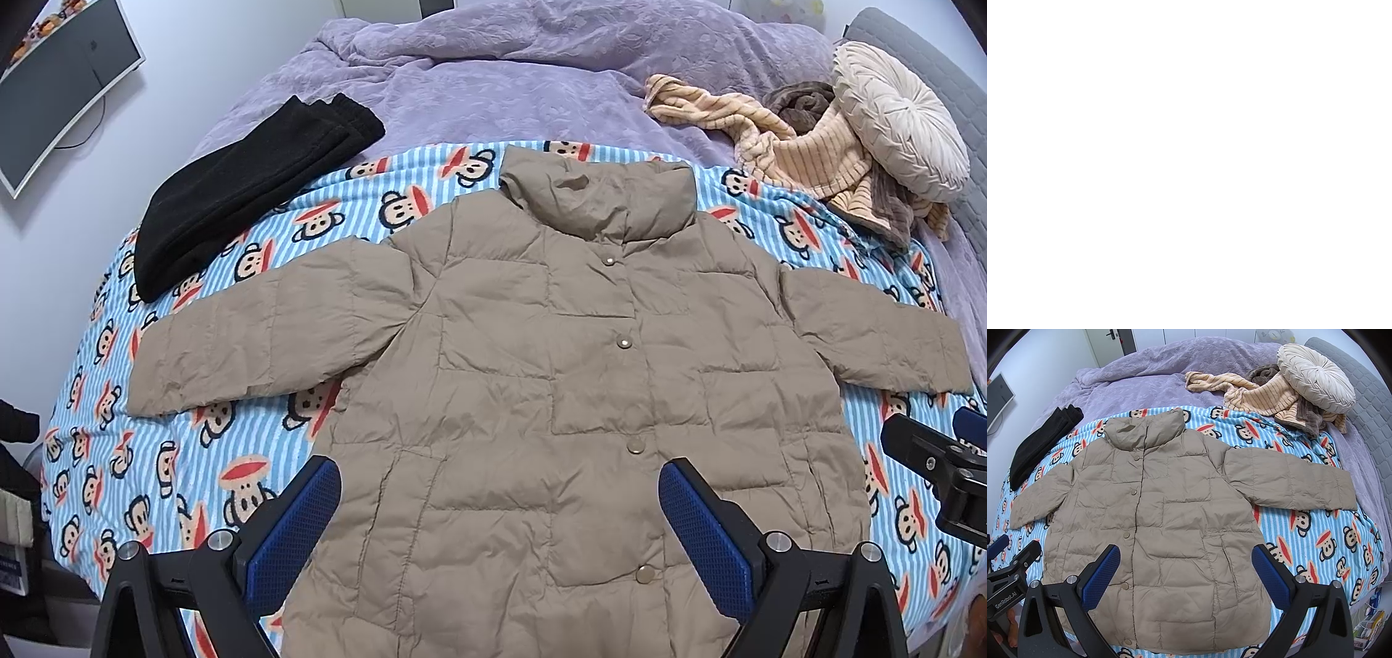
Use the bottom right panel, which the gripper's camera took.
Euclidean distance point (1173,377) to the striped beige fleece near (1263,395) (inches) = 17.0
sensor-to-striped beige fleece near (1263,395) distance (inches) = 16.2
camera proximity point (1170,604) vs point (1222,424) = point (1170,604)
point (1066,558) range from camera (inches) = 10.8
